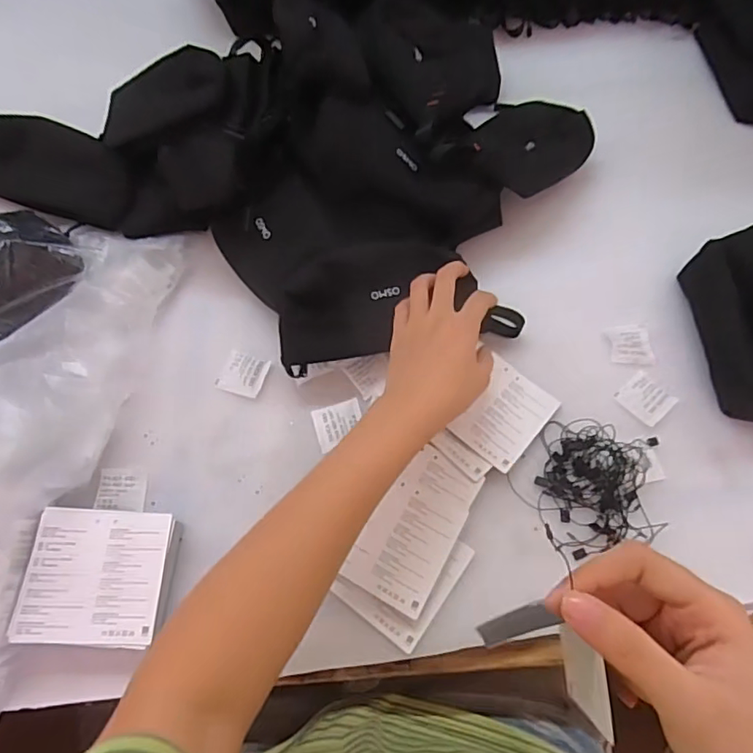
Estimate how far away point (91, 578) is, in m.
0.387
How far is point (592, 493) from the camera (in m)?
0.425
